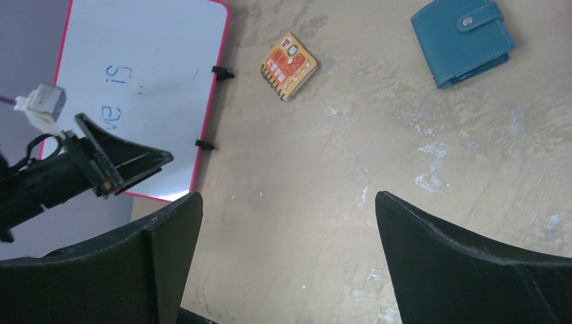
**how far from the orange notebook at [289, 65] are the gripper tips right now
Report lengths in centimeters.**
38.9 centimeters.

